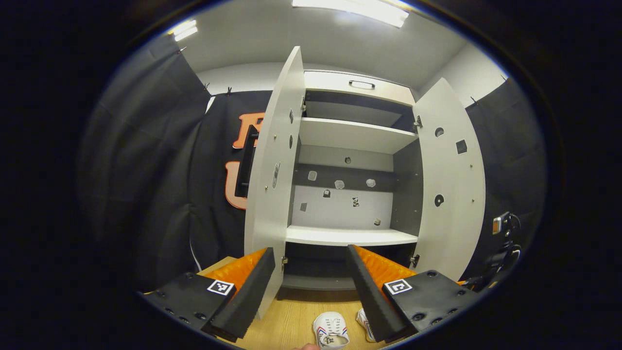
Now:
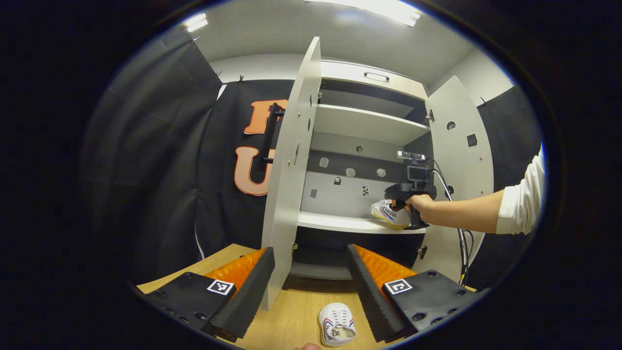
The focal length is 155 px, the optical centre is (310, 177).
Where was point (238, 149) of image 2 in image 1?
[228, 164]
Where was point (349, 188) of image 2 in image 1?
[339, 200]
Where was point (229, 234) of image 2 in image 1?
[224, 247]
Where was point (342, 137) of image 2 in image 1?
[329, 149]
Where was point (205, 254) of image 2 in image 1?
[201, 267]
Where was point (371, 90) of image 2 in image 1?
[356, 99]
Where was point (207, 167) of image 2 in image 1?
[198, 182]
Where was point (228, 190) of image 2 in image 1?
[220, 205]
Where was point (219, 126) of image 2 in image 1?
[209, 140]
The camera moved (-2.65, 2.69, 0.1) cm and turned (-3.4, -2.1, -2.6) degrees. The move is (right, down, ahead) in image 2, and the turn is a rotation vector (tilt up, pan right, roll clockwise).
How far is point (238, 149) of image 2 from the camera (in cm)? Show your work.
In image 1: (228, 164)
Lens distortion: too large to triangulate
Depth by eye ≈ 88.5 cm
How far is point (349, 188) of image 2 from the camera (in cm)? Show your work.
In image 1: (339, 200)
Lens distortion: small
Corrected for the turn = (339, 200) rotated by (3.4, 2.1, 2.6) degrees = (344, 192)
Parallax in x = 344 - 349 = -5 px, too small to triangulate
Depth by eye ≈ 66.7 cm
